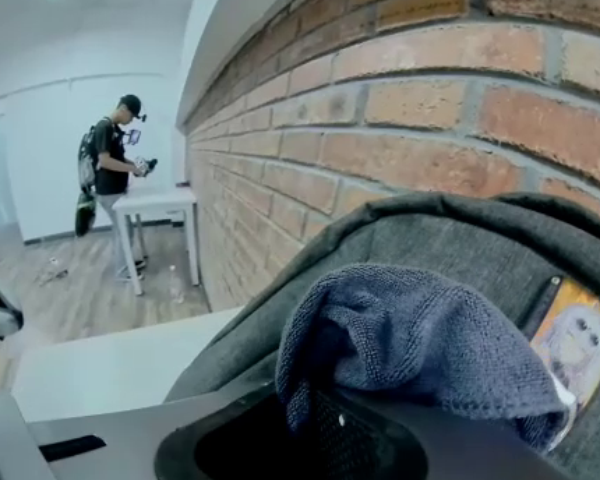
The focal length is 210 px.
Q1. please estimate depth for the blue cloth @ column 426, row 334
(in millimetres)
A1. 75 mm, roughly.

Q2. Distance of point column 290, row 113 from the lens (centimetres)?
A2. 35.2 cm from the camera.

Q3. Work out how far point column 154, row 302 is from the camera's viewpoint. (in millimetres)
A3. Estimated at 1480 mm.

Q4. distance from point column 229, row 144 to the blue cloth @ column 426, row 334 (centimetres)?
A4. Just about 76.6 cm.

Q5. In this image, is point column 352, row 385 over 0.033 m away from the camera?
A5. yep

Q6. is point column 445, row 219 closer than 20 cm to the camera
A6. yep

